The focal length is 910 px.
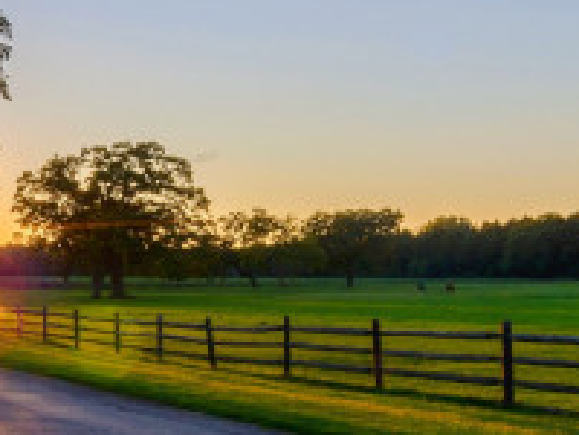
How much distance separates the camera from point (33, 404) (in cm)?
1501

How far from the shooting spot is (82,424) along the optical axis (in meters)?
12.9

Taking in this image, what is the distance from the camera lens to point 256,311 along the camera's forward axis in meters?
60.3

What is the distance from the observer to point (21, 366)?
2172 cm

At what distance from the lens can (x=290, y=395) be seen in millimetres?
16681

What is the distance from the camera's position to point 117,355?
26487 mm

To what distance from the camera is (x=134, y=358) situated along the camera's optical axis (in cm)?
2596

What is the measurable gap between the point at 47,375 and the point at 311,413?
831 centimetres

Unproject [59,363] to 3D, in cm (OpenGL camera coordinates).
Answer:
(-571, -367, -2212)

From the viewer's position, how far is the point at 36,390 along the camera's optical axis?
17233mm

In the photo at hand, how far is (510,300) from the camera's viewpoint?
79589 millimetres

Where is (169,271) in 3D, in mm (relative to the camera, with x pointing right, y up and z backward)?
(-10202, -4530, -77252)

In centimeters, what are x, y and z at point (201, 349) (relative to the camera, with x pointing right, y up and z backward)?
(-283, -421, -2913)

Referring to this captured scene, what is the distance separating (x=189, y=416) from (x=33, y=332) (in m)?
21.7
